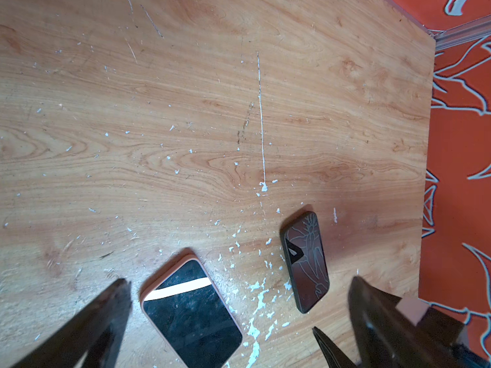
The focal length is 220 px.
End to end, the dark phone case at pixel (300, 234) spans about 151 mm.
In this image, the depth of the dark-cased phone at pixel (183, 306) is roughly 258 mm.
